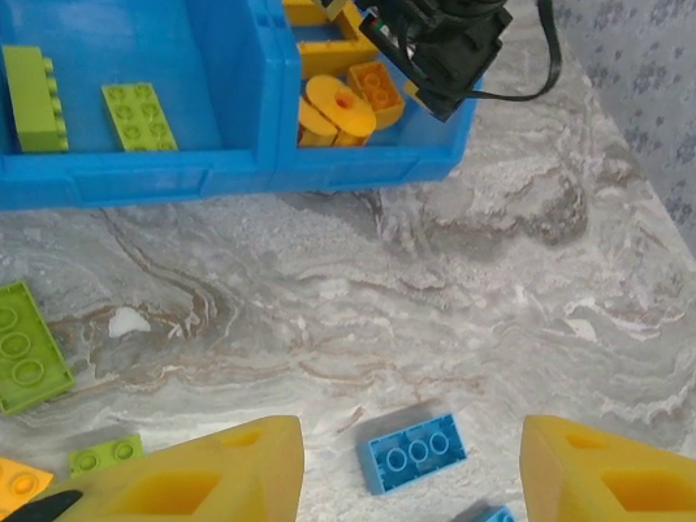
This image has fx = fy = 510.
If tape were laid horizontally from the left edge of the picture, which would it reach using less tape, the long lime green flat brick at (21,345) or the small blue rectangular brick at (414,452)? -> The long lime green flat brick.
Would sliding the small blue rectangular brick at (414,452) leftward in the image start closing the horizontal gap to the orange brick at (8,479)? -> Yes.
